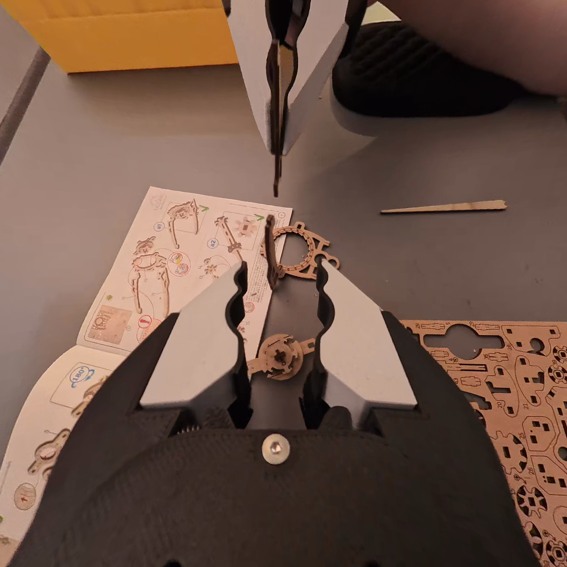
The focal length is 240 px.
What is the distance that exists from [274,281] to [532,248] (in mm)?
211

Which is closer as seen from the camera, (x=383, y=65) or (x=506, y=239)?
(x=506, y=239)

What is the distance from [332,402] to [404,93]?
29.4 cm

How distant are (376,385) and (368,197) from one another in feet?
0.63

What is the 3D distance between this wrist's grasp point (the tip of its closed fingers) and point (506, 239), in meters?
0.19

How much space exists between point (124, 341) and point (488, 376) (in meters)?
0.27

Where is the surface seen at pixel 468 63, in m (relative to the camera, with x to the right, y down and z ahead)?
(0.181, -0.215, 0.233)

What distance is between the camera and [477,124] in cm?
23.7

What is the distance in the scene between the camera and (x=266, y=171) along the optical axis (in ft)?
0.76

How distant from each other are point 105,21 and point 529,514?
53.2 centimetres

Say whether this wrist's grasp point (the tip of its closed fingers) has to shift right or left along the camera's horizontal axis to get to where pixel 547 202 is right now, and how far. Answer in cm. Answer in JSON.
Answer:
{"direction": "right", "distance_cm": 22.9}

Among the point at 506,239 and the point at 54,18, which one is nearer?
the point at 506,239

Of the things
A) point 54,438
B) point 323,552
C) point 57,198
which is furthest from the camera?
point 57,198

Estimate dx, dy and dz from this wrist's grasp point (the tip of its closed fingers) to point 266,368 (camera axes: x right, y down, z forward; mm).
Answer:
(-10, 70, 5)

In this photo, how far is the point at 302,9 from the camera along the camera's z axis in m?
0.14

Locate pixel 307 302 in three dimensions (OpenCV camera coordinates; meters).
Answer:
(0.019, 0.015, 0.189)

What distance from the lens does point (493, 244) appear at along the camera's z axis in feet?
0.64

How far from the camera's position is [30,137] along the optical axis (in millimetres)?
265

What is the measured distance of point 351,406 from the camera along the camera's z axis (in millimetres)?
65

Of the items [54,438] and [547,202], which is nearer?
[54,438]

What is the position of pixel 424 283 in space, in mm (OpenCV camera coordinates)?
(112, 0, 189)

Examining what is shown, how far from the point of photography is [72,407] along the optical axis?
157 mm

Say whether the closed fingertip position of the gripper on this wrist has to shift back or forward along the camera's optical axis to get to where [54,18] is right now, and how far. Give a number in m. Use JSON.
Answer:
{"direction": "forward", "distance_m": 0.089}

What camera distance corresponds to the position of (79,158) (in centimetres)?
25.1

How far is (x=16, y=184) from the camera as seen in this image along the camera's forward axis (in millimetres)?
244

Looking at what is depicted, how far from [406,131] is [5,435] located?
1.381ft

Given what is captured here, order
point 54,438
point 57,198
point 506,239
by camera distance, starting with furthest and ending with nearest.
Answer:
point 57,198, point 506,239, point 54,438
